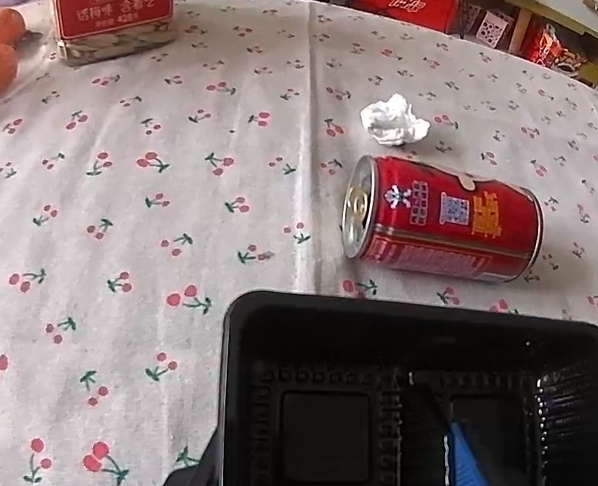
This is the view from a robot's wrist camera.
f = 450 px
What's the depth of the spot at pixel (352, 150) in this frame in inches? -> The camera depth at the spot at pixel (352, 150) is 10.3 inches.
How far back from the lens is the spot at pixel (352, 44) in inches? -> The camera sees the spot at pixel (352, 44) at a depth of 13.5 inches.
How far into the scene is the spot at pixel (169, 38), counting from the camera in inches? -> The spot at pixel (169, 38) is at a depth of 11.9 inches.
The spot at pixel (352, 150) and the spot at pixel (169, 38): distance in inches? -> The spot at pixel (169, 38) lies at a distance from the spot at pixel (352, 150) of about 6.6 inches.
